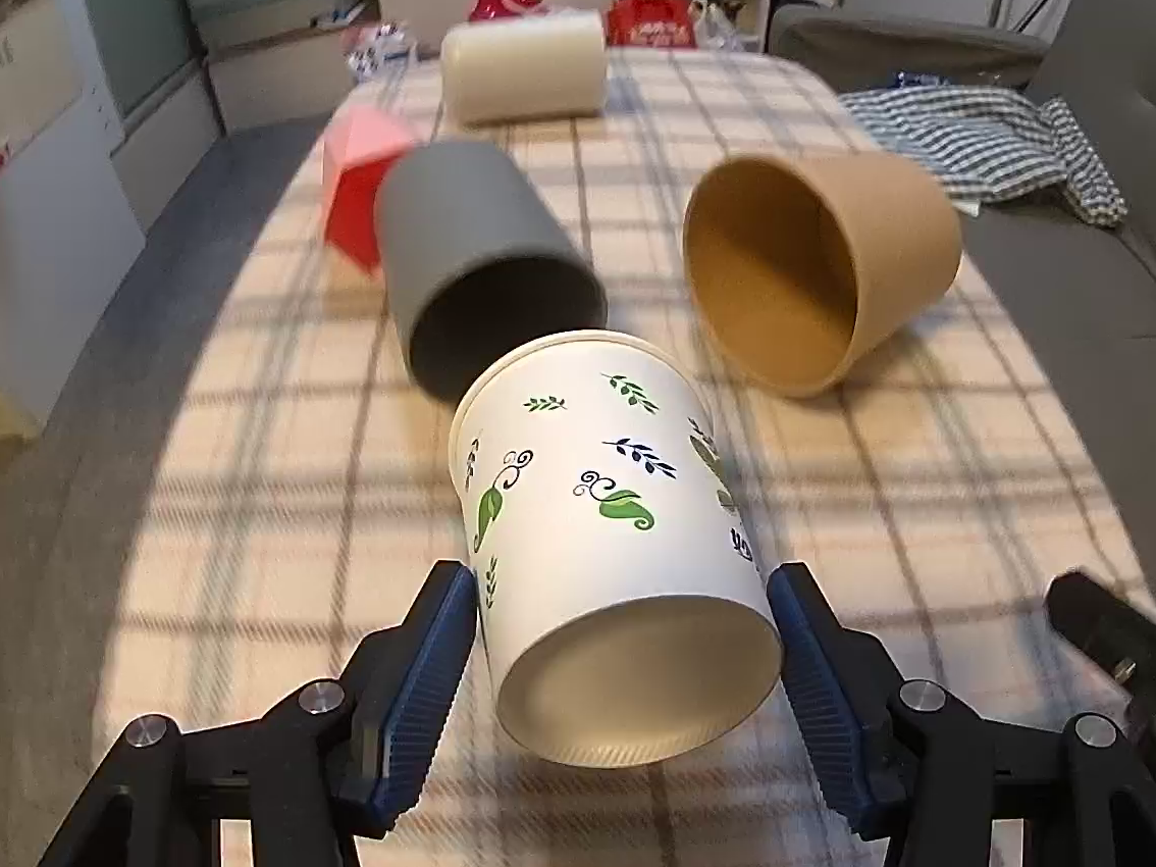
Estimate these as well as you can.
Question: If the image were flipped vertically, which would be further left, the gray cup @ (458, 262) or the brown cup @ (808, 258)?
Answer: The gray cup

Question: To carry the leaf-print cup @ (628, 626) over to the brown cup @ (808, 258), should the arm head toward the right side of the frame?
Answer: Yes

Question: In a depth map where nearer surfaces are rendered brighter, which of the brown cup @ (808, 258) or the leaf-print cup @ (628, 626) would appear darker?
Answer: The brown cup

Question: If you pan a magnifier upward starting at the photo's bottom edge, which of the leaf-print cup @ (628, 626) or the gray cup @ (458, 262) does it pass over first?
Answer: The leaf-print cup

